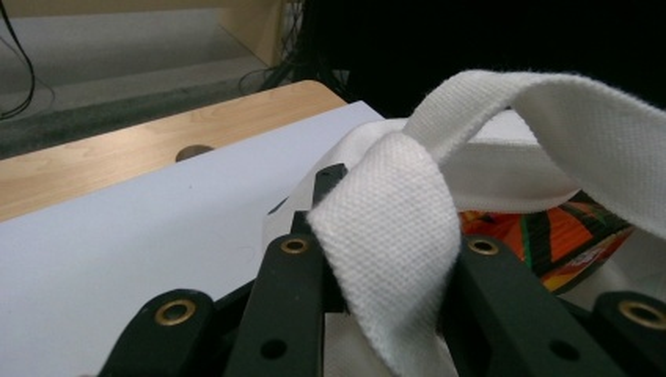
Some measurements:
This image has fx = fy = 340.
**distance camera the white handle strap near (393, 236)
Measure in metres.**
0.068 m.

**Which has the larger distance to the camera, the point at (203, 248) or the point at (371, 82)?**
The point at (371, 82).

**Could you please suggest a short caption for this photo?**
Robot gripper at a tote bag

**Going by depth from the camera, is the point at (231, 49) the nearer one relative to the point at (104, 110)? Yes or no?**
No.

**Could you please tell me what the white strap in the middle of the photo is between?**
It is between the dark fingers of the gripper.

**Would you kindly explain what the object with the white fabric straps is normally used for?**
It is normally used for carrying things, such as shopping.

**Kindly provide the distance between the point at (594, 91) and the white handle strap near (393, 236). Measure in metres.**
0.058 m.

